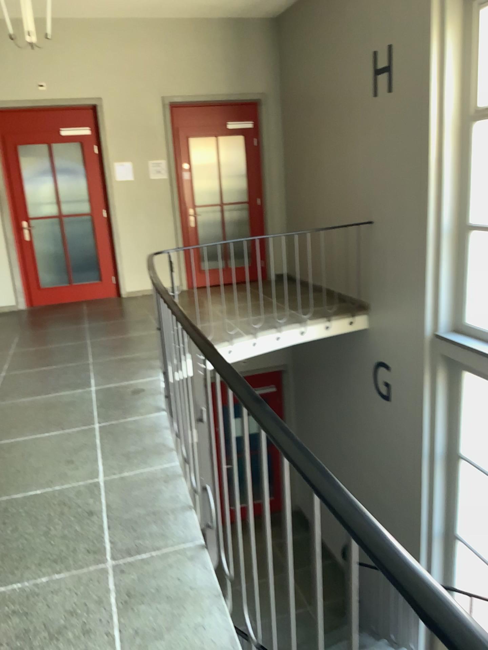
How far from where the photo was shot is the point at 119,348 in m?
4.93

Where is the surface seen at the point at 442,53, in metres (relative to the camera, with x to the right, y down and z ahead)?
(1.52, -2.09, 4.22)

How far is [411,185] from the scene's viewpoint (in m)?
4.65

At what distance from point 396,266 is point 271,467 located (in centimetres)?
405

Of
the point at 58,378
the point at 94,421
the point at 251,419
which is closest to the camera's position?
the point at 251,419

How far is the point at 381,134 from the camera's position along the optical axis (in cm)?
495

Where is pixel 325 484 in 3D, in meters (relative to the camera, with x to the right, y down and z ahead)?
(0.14, 0.27, 0.92)

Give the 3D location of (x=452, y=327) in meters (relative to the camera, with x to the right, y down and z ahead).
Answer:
(1.79, 0.04, 4.72)

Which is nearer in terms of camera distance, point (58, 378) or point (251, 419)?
point (251, 419)

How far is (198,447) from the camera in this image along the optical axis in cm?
213

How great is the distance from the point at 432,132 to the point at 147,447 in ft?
10.8

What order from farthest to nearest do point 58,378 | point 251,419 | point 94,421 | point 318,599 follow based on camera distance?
point 58,378 > point 94,421 > point 251,419 > point 318,599

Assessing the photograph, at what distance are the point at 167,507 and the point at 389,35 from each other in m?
4.26

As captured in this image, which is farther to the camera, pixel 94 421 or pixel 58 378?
pixel 58 378

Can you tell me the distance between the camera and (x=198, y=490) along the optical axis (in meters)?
2.26

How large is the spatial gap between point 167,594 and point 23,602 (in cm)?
52

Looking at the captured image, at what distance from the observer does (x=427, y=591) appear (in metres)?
0.67

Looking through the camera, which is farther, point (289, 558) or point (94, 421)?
point (94, 421)

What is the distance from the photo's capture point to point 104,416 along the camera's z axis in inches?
138

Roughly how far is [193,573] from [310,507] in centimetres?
125

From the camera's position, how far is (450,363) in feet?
15.2

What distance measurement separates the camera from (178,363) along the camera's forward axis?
2232 millimetres

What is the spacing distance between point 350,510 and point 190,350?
127 cm
